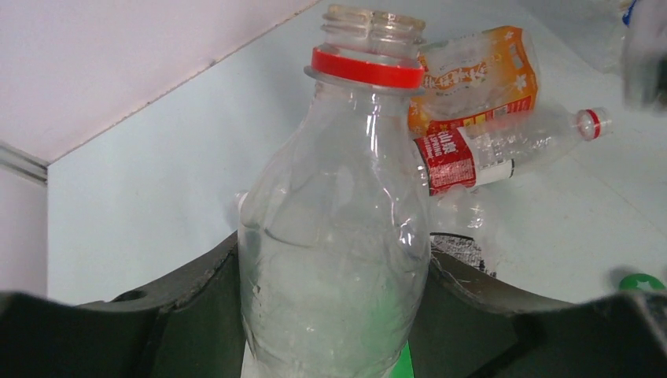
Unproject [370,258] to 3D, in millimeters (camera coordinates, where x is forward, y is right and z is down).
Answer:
(95, 10, 19)

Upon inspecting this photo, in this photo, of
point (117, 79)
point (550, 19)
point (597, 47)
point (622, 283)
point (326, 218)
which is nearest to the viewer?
point (326, 218)

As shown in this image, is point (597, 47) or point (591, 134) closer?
point (591, 134)

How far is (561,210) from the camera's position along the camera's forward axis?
338 millimetres

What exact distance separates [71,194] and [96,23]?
27.4cm

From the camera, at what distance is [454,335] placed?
0.261 feet

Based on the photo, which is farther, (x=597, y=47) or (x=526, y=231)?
(x=597, y=47)

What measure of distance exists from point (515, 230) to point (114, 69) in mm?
636

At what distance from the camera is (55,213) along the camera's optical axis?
0.543 m

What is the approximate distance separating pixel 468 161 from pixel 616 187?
152 mm

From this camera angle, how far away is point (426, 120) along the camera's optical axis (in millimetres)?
381

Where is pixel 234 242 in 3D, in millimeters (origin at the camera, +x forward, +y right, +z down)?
(119, -36, 19)

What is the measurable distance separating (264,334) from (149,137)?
557 millimetres

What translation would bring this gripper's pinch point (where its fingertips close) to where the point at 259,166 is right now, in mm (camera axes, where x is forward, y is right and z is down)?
(320, -103, -50)

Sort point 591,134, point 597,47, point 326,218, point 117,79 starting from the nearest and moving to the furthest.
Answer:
1. point 326,218
2. point 591,134
3. point 597,47
4. point 117,79

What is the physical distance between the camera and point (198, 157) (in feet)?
1.671

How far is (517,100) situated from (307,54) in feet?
1.082

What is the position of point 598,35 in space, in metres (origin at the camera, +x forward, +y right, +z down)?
(0.410, 0.322, -0.189)

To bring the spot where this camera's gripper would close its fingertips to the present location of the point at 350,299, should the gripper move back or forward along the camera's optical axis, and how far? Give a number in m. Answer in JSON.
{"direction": "back", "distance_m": 0.053}

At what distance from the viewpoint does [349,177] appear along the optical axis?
94 mm

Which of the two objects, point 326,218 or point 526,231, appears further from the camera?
point 526,231

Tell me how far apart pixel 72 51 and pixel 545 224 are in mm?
680

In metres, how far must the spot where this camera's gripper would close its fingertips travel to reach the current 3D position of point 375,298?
0.055

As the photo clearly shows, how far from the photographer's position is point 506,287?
3.23 inches

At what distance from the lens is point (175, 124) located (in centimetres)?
56.0

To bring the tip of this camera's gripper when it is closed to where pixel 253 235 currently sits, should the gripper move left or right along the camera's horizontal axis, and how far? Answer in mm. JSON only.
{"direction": "left", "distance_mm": 23}

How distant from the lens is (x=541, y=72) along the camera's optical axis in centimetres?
41.1
